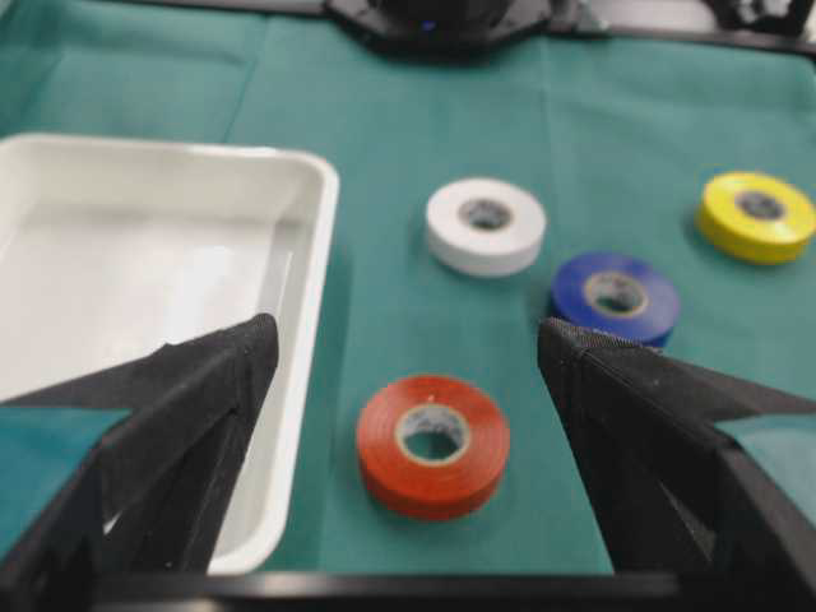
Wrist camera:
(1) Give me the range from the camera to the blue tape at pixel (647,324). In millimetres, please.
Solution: About 456 millimetres.
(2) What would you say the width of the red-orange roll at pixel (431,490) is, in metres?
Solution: About 0.073 metres.
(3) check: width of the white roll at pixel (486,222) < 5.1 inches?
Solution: yep
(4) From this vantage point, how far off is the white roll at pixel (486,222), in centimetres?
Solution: I'd say 52.7 centimetres.
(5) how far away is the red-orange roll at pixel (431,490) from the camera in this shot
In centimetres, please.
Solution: Around 37.3 centimetres.
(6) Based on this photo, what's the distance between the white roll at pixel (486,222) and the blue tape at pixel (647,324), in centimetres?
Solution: That's roughly 12.6 centimetres.
